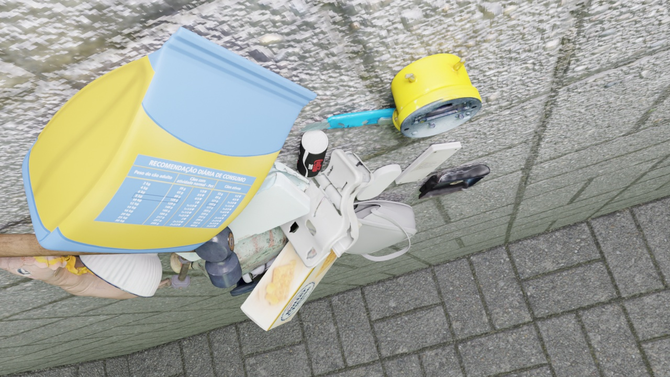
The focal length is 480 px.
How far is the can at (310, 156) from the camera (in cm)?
57.4
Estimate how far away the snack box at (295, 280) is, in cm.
75.7
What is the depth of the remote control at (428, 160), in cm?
76.4
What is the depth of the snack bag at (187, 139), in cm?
40.4
